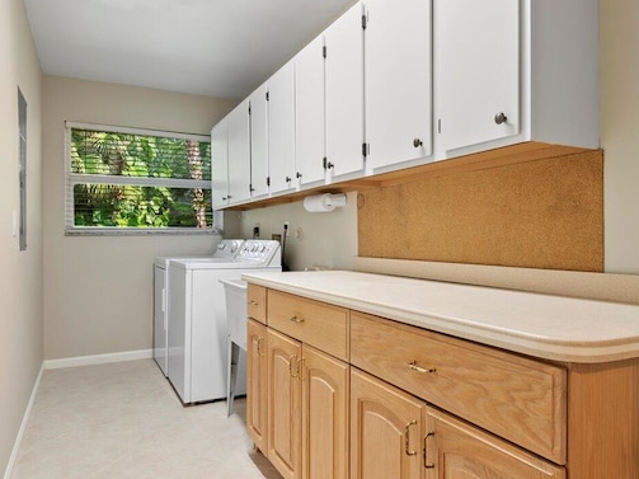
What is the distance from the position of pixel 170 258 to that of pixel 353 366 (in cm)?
288

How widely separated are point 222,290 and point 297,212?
740 mm

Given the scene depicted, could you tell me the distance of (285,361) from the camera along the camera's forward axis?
1.96m

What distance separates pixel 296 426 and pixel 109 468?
114cm

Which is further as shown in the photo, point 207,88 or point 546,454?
point 207,88

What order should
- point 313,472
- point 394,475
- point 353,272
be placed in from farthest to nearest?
point 353,272, point 313,472, point 394,475

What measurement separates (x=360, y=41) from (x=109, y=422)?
258 cm

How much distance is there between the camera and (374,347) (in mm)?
1379

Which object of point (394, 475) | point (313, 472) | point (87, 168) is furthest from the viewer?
point (87, 168)

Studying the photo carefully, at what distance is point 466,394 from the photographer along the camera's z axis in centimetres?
103

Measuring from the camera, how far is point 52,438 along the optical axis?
273cm

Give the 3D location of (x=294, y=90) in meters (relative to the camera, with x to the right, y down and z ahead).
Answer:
(-0.14, -0.82, 2.69)

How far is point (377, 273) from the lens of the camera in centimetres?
239

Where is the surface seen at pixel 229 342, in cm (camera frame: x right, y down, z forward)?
(-55, 63, 301)

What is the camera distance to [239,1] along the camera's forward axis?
2781 mm

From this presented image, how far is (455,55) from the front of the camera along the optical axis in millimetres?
1514

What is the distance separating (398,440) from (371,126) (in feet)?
4.00

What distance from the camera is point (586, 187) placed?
1.42 metres

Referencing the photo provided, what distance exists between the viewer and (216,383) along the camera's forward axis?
3.26m

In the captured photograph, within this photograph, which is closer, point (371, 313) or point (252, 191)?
point (371, 313)

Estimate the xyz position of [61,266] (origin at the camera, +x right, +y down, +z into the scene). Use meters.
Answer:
(-2.19, 0.23, 4.22)

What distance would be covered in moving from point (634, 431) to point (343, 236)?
6.65 ft

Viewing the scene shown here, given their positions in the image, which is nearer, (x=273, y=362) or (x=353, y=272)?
(x=273, y=362)
